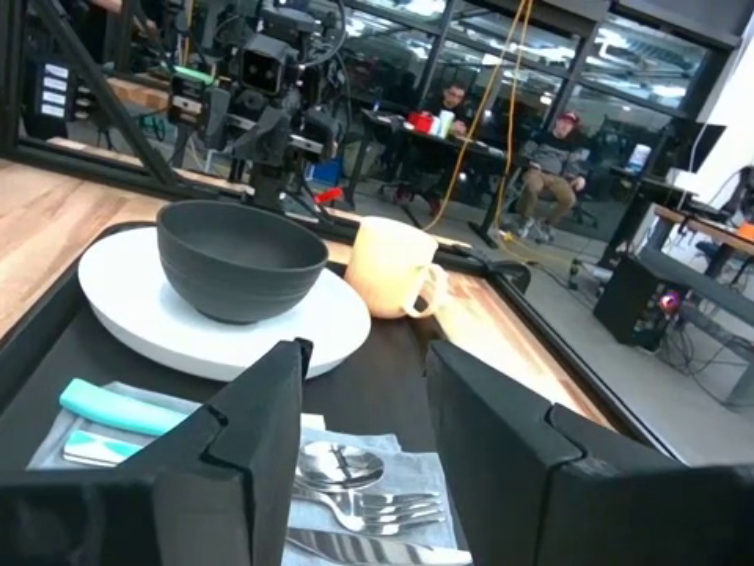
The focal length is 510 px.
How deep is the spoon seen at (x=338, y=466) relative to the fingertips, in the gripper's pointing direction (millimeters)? 165 mm
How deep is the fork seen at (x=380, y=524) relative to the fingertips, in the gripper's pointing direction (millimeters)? 133 mm
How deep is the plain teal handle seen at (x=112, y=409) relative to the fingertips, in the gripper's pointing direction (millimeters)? 157 mm
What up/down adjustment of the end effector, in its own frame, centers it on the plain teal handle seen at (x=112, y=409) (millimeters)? Down 117 mm
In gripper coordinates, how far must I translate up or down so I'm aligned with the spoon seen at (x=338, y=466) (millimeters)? Down 164 mm
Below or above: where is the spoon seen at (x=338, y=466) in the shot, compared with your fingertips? Below
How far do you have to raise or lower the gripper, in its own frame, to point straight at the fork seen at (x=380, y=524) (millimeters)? Down 179 mm
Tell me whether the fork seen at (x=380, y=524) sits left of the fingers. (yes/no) No
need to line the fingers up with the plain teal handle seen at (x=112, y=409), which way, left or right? Left
